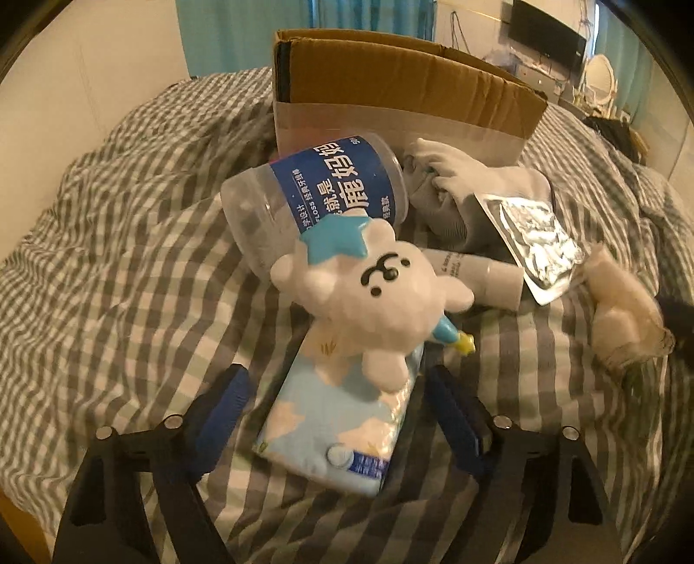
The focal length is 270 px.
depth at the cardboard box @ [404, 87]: 11.7 cm
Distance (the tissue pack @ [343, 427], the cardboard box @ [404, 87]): 17.6 cm
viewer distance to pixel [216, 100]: 32.2 cm
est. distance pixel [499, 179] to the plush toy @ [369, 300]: 13.8 cm
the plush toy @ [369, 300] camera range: 8.4 cm
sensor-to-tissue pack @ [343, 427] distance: 8.8 cm
